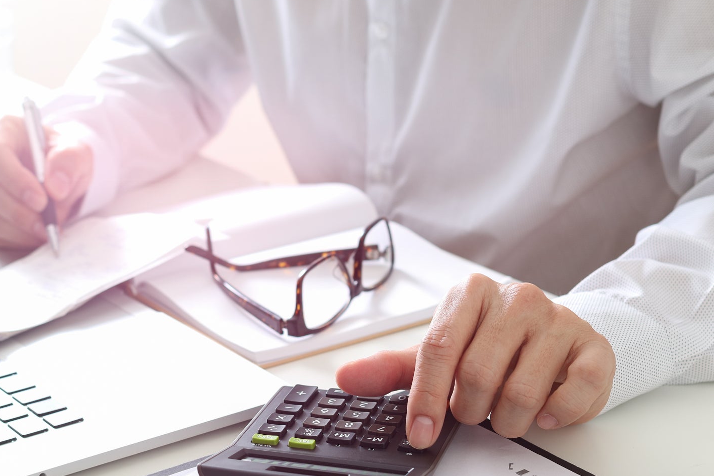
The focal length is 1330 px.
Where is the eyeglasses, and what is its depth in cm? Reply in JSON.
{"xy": [316, 280], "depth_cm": 88.9}
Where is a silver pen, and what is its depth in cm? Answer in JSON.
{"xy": [40, 166], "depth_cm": 98.2}
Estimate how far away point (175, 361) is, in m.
0.783
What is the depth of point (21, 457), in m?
0.694
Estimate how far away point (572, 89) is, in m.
0.970
